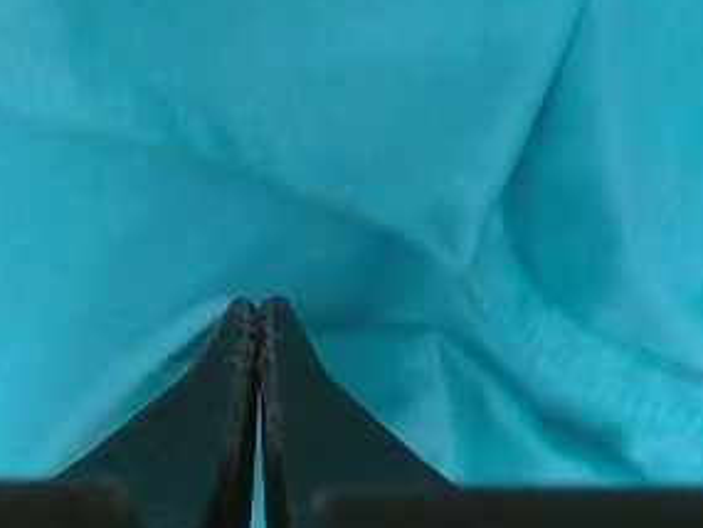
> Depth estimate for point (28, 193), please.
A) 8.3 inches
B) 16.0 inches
A
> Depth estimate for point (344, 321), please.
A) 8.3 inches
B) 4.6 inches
A
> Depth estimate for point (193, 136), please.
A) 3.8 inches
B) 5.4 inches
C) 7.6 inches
C
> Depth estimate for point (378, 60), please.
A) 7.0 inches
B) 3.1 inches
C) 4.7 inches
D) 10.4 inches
A
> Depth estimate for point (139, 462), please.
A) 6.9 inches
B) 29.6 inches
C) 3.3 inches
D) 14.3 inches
C
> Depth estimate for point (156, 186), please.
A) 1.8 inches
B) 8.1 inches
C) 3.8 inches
B
